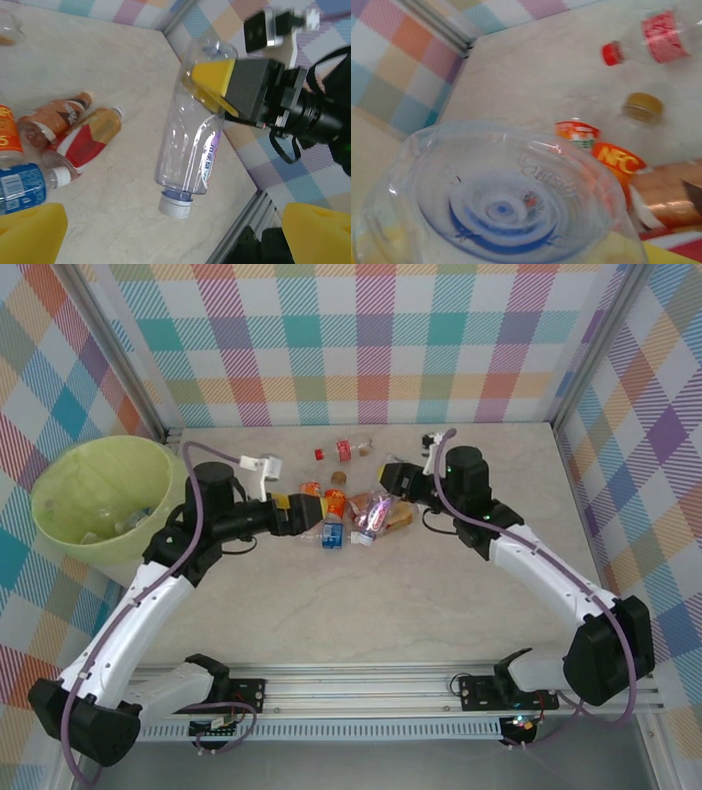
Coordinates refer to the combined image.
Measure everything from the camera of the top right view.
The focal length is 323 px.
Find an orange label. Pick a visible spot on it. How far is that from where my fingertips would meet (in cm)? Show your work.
Where the fingertips would meet: at (485, 236), depth ≈ 9.3 cm
Orange label: at (615, 159), depth ≈ 32.5 cm
Ahead = object depth - fingertip depth = 32.5 - 9.3 = 23.2 cm
Right of the fingertips ≈ 13.6 cm
Down from the fingertips ≈ 1.0 cm
Total distance = sqrt(ahead^2 + right^2 + down^2) = sqrt(23.2^2 + 13.6^2 + 1.0^2) = 26.9 cm
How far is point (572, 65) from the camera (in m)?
0.520
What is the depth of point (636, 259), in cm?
6.6
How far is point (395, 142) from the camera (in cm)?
58.6
